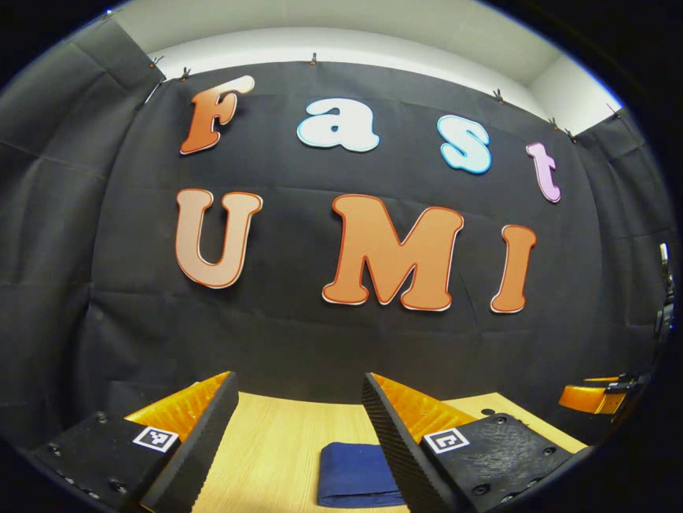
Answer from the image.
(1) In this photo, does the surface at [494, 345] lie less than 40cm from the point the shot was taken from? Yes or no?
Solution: no
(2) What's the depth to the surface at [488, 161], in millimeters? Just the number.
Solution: 556
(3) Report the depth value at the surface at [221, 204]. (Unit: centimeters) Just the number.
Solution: 54.2
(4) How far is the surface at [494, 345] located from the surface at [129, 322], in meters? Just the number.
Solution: 1.125
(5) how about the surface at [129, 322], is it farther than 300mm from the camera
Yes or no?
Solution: yes
